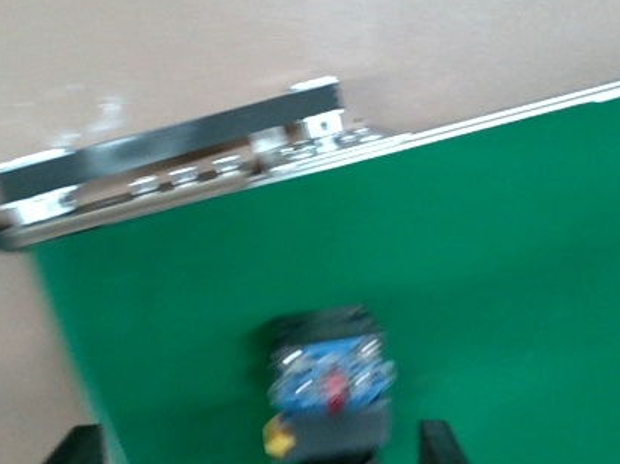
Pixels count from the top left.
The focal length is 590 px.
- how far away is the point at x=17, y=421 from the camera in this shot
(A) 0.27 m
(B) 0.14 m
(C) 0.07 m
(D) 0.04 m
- (A) 0.27 m
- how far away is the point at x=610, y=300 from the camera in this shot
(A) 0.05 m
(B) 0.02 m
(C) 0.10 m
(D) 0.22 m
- (D) 0.22 m
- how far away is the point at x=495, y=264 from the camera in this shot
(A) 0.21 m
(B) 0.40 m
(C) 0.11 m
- (A) 0.21 m
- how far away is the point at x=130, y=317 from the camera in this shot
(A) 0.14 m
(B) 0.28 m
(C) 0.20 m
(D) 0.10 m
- (C) 0.20 m
